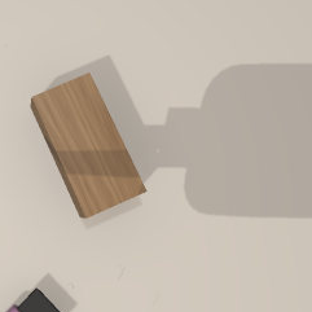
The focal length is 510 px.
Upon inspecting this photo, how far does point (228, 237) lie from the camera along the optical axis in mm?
286

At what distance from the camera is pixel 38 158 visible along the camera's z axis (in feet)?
0.87

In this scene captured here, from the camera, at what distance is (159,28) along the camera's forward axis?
289 millimetres

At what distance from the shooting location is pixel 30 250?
0.848 feet

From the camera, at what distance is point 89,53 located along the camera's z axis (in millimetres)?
277

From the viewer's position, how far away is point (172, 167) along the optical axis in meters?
0.28

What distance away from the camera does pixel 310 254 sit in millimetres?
296

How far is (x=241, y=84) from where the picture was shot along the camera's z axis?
29.7 centimetres

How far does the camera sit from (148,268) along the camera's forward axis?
0.27 metres
